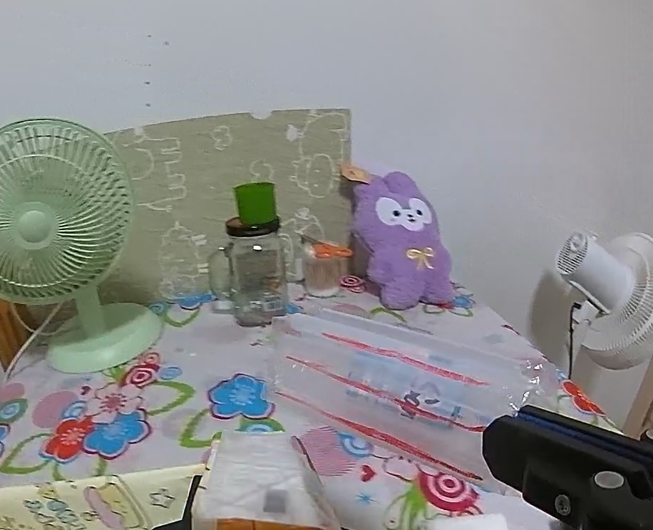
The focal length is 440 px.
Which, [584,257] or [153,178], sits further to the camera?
[584,257]

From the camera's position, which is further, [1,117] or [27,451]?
[1,117]

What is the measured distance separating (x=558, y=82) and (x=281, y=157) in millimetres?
601

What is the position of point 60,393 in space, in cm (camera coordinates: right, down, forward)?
(-31.7, 14.2, 43.9)

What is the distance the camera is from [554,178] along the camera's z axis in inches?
32.73

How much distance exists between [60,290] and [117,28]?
396mm

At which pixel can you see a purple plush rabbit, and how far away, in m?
[403, 246], 0.635 m

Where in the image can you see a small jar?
(324, 268)

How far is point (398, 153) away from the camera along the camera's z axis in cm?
72.1

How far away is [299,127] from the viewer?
2.172 ft

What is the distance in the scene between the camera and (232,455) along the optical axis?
0.277 ft

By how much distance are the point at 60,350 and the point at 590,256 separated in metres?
0.877

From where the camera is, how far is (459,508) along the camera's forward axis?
0.990ft

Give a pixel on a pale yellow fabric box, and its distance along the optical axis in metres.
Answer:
(46, 521), 0.196 metres

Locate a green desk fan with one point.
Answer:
(46, 243)

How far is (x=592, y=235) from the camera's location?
0.915 m

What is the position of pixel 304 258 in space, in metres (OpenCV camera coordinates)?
(-0.034, -0.009, 0.669)

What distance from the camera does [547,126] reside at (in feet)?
2.581

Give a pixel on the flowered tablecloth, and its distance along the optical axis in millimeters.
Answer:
[117,407], 420 millimeters

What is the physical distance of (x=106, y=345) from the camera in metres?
0.508

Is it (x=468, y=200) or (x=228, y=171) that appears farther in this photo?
(x=468, y=200)

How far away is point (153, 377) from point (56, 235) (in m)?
0.203
